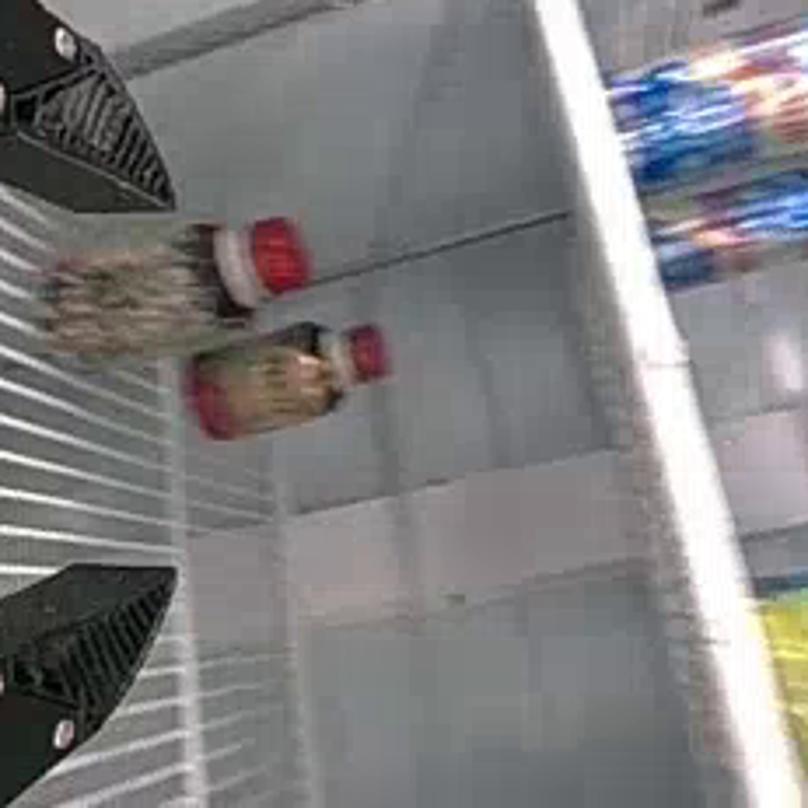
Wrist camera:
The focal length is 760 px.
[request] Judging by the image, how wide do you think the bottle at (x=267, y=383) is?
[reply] 5.9 cm.
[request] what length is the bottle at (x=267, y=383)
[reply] 12.6 cm.
